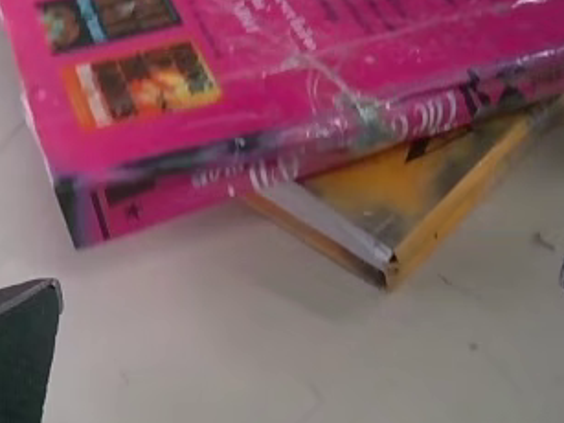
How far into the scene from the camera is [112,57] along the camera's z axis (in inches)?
7.80

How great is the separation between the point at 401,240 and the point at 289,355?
1.64 inches

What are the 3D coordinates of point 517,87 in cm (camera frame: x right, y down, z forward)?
(6.3, -3.3, 20.1)

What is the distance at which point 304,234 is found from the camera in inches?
8.19

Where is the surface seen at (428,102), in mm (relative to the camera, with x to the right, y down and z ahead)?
(38, -28, 191)

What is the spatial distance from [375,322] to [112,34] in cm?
10.8

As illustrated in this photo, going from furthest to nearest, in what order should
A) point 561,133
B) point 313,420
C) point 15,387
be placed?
1. point 561,133
2. point 313,420
3. point 15,387

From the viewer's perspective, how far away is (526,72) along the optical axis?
0.656ft

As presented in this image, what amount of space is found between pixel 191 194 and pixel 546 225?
10.5 centimetres

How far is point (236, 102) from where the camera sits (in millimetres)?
187

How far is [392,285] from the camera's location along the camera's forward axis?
197 mm

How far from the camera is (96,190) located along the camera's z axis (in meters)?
0.172

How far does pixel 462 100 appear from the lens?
19.5cm

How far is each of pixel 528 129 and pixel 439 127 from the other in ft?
0.141

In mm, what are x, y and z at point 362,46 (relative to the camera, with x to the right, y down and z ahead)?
(22, -44, 201)

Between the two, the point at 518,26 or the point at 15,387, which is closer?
the point at 15,387

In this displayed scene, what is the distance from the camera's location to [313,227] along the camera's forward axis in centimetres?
20.4

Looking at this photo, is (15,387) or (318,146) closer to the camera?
(15,387)

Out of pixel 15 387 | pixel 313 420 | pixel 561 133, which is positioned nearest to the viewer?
pixel 15 387

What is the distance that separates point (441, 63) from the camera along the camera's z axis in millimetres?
197

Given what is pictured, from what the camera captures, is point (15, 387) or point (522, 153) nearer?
point (15, 387)

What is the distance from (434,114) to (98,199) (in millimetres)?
89

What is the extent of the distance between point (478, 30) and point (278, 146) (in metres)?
0.068
